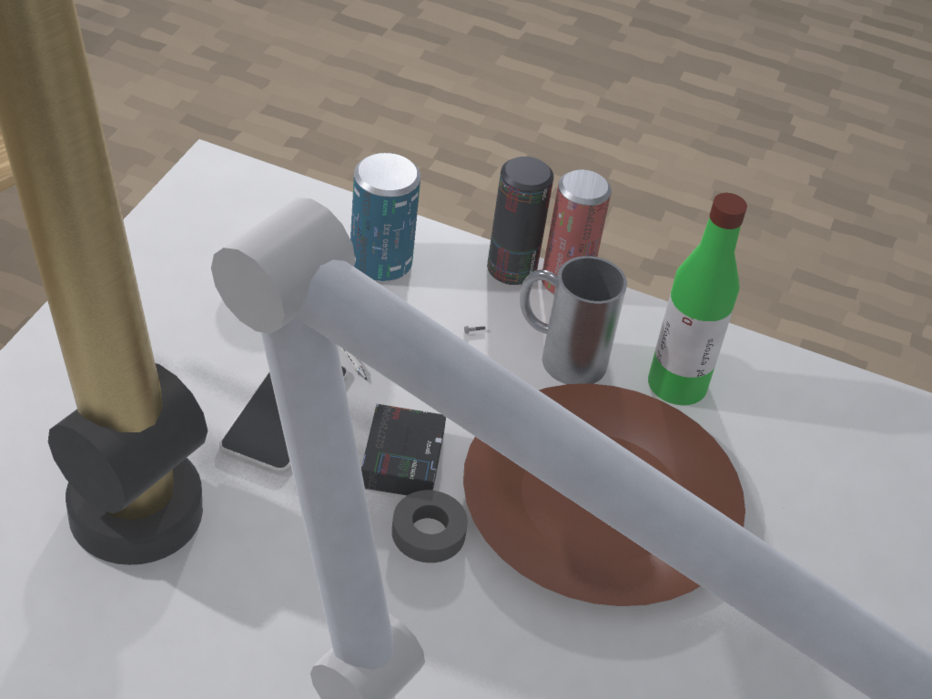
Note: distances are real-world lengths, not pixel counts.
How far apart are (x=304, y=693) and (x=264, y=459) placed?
0.240m

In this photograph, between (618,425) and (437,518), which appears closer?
(437,518)

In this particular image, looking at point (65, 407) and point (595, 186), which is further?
point (595, 186)

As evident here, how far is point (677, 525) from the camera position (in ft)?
2.610

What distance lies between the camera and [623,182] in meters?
3.125

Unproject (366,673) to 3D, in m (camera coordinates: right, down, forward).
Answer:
(-0.065, 0.211, 0.957)

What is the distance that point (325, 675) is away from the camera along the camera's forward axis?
3.173ft

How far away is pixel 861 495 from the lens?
1375 mm

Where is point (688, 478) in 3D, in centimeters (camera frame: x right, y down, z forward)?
(20.6, 11.9, 135.9)

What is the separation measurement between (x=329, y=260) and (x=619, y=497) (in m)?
0.201

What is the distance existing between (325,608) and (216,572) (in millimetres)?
331

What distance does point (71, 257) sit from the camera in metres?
1.048

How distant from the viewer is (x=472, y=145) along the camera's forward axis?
3.164m

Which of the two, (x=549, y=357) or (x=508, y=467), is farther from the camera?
(x=549, y=357)

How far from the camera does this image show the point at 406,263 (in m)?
1.509

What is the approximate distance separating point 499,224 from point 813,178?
1.878 metres

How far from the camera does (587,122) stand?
3.263m
